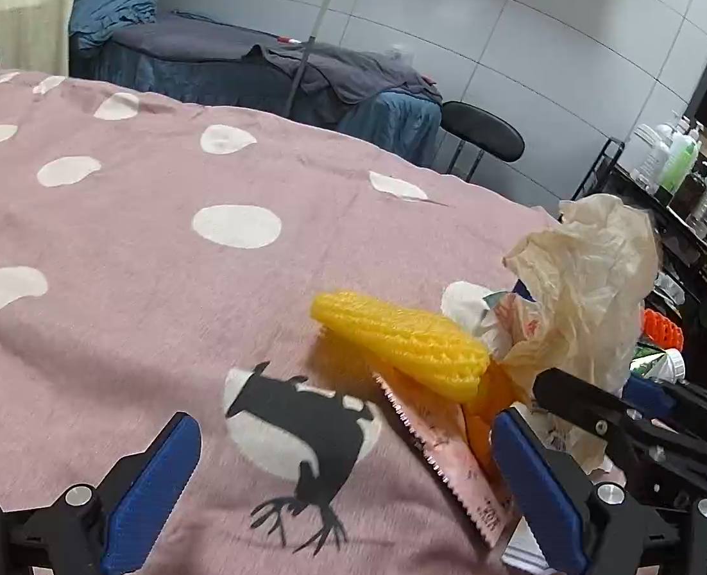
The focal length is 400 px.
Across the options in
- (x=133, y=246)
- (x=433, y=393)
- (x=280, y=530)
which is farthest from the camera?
(x=133, y=246)

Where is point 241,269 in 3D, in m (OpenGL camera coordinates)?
(-0.073, 0.012, -0.250)

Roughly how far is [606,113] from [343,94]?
3.018 feet

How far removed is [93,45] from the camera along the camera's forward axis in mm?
1112

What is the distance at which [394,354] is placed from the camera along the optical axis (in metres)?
0.17

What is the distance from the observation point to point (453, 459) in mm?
154

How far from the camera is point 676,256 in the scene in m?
0.71

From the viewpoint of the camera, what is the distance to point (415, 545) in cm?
13.3

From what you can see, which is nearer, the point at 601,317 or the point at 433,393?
the point at 601,317

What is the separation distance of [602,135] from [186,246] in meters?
1.37

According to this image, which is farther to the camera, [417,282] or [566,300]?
[417,282]

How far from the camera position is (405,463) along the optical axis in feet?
0.50

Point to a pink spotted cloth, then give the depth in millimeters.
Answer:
(122, 273), 219 millimeters

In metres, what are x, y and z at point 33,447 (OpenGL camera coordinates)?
(-0.135, -0.066, -0.115)

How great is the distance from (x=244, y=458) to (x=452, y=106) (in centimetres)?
136.4

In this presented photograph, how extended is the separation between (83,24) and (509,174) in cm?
182.5

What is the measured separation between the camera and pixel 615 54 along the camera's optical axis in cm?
93.7

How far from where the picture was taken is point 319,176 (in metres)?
0.38
